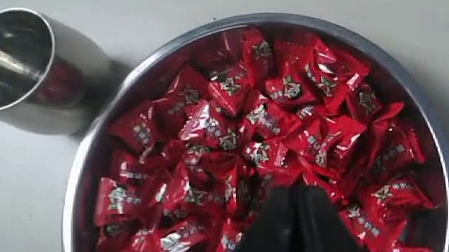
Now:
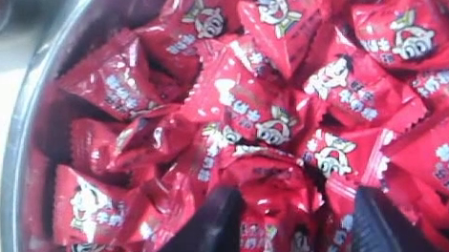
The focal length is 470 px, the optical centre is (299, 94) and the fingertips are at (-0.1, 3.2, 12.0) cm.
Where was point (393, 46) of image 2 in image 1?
[283, 93]
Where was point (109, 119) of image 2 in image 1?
[132, 151]
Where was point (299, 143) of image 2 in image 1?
[241, 150]
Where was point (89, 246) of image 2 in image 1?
[114, 226]
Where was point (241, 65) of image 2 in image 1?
[211, 109]
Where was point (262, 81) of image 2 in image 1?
[222, 117]
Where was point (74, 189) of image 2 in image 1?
[111, 189]
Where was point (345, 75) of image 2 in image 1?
[263, 112]
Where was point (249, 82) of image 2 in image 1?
[216, 116]
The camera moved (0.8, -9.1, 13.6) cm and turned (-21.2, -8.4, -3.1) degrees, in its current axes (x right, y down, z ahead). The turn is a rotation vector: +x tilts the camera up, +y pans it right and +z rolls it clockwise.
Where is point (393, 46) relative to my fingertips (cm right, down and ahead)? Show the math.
In image 1: (283, 93)
Lens distortion: small
Without the rotation = (283, 93) rotated by (21.2, 8.4, 3.1) degrees = (359, -89)
Parallax in y = -89 - 46 = -135 px
Pixels from centre = -89 - 94 = -183 px
Depth = (focal length * move down - pixels from centre * move ahead) / parallax = (470 * (-9.1) - (-183) * 13.6) / (-135) = (-4277 - (-2488.8)) / (-135) = -1788.2 / (-135) = 13.2 cm
Right of the camera = (x - centre x) * depth / focal length = (393 - 299) * 13.2 / 470 = 2.6 cm
Down from the camera = (y - centre y) * depth / focal length = (46 - 94) * 13.2 / 470 = -1.3 cm
From the fingertips = (right, down, depth) - fingertips = (2.6, -1.3, 13.2) - (-0.1, 3.2, 12.0) = (2.7, -4.5, 1.2) cm
Would the fingertips close on that exact spot? no
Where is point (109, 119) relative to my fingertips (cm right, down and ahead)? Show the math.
In image 1: (132, 151)
Lens distortion: small
Without the rotation = (132, 151) rotated by (21.2, 8.4, 3.1) degrees = (205, -32)
Parallax in y = -32 - 119 = -151 px
Pixels from centre = -32 - 94 = -126 px
Depth = (focal length * move down - pixels from centre * move ahead) / parallax = (470 * (-9.1) - (-126) * 13.6) / (-151) = (-4277 - (-1713.6)) / (-151) = -2563.4 / (-151) = 17.0 cm
Right of the camera = (x - centre x) * depth / focal length = (109 - 299) * 17.0 / 470 = -6.9 cm
Down from the camera = (y - centre y) * depth / focal length = (119 - 94) * 17.0 / 470 = 0.9 cm
From the fingertips = (right, down, depth) - fingertips = (-6.9, 0.9, 17.0) - (-0.1, 3.2, 12.0) = (-6.8, -2.3, 5.0) cm
Would the fingertips close on that exact spot? no
